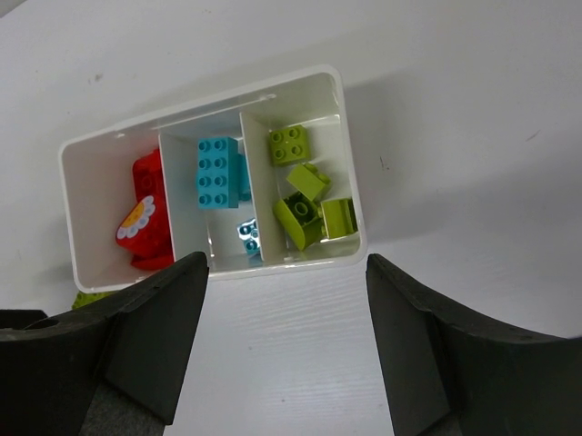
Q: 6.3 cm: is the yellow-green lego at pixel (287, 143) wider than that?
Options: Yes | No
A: No
